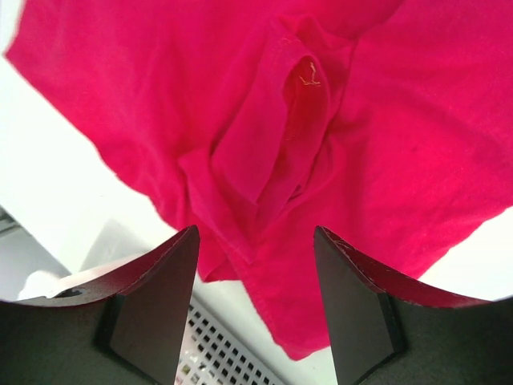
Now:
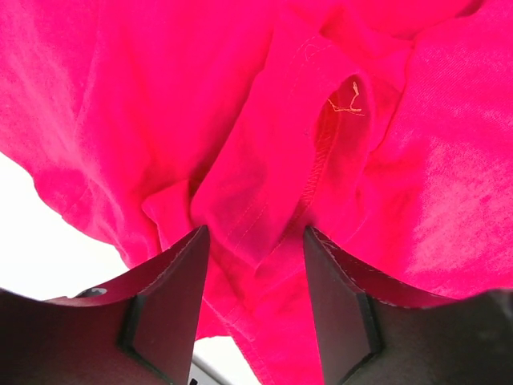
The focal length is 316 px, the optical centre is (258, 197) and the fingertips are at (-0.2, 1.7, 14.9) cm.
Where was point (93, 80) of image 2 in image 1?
[150, 70]
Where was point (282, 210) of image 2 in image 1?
[271, 158]
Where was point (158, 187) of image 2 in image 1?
[189, 146]
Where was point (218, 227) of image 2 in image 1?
[229, 174]
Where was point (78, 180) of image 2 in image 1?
[131, 145]
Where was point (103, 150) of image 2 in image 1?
[153, 120]
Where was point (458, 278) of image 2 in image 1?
[401, 211]
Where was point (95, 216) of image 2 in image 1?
[141, 172]
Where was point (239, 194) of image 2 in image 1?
[245, 149]
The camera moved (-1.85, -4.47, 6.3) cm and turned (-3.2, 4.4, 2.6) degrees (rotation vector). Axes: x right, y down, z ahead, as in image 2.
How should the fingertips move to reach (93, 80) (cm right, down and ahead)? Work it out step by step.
Match in image 1: (150, 70)
Lens distortion: small
Corrected for the turn = (150, 70) rotated by (3.2, -4.4, -2.6) degrees = (113, 51)
Shift in y = 51 - 80 = -29 px
Pixels from centre = 51 - 197 = -146 px
Depth = (focal length * move down - pixels from centre * move ahead) / shift = (316 * (-4.47) - (-146) * 6.3) / (-29) = (-1412.52 - (-919.8)) / (-29) = -492.72 / (-29) = 17.0 cm
Right of the camera = (x - centre x) * depth / focal length = (93 - 258) * 17.0 / 316 = -8.9 cm
Down from the camera = (y - centre y) * depth / focal length = (80 - 197) * 17.0 / 316 = -6.3 cm
Offset = (right, down, depth) - fingertips = (-8.9, -6.3, 17.0) - (-0.2, 1.7, 14.9) = (-8.7, -8.0, 2.1) cm
Is that point where the fingertips would close? no
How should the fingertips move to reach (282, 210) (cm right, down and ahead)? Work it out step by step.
Match in image 1: (271, 158)
Lens distortion: small
Corrected for the turn = (271, 158) rotated by (3.2, -4.4, -2.6) degrees = (245, 140)
Shift in y = 140 - 210 = -70 px
Pixels from centre = 140 - 197 = -57 px
Depth = (focal length * move down - pixels from centre * move ahead) / shift = (316 * (-4.47) - (-57) * 6.3) / (-70) = (-1412.52 - (-359.1)) / (-70) = -1053.42 / (-70) = 15.0 cm
Right of the camera = (x - centre x) * depth / focal length = (282 - 258) * 15.0 / 316 = 1.1 cm
Down from the camera = (y - centre y) * depth / focal length = (210 - 197) * 15.0 / 316 = 0.6 cm
Offset = (right, down, depth) - fingertips = (1.1, 0.6, 15.0) - (-0.2, 1.7, 14.9) = (1.3, -1.1, 0.1) cm
Is that point where the fingertips would close? maybe
